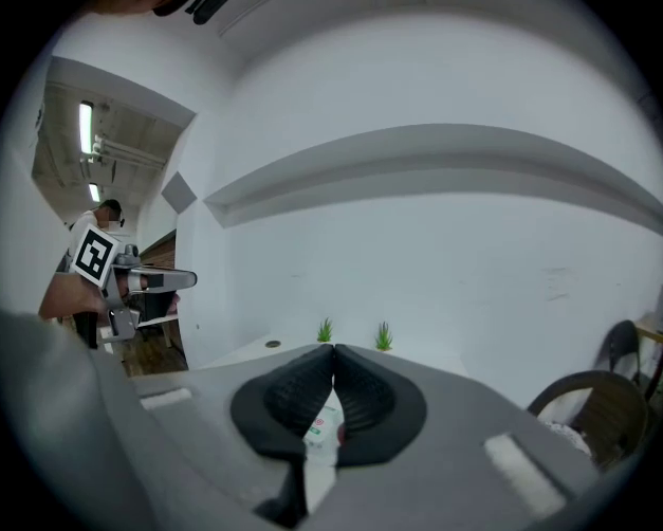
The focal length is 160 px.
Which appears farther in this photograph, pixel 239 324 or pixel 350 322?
pixel 239 324

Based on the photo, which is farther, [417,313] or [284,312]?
[284,312]

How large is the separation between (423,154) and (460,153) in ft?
0.48

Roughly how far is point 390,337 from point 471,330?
28.9 cm

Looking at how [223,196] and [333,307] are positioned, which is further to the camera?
[223,196]

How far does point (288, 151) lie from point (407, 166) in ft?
1.48

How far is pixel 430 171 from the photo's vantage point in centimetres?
47.5

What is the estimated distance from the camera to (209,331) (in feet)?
2.63

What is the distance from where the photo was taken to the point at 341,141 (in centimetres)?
44.6

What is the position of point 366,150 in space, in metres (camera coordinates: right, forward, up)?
(0.124, 0.494, 0.413)

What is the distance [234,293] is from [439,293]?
3.373 ft

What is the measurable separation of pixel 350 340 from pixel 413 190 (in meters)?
0.61

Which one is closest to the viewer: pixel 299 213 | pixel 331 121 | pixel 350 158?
pixel 331 121

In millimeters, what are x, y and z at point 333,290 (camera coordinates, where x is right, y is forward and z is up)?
(8, 616, -97)

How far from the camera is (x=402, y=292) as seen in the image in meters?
0.52

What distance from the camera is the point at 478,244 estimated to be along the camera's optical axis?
418 mm

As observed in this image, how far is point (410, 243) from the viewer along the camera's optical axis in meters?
0.51

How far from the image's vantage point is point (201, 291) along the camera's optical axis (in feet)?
2.56

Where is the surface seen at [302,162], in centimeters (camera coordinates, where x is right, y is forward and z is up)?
(-11.4, 56.3, 40.8)

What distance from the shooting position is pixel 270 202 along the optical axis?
0.76m

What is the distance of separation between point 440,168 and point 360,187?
0.31 meters

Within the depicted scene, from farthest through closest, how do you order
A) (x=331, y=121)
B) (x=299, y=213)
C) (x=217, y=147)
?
(x=217, y=147), (x=299, y=213), (x=331, y=121)

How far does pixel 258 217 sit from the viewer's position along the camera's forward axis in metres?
0.79
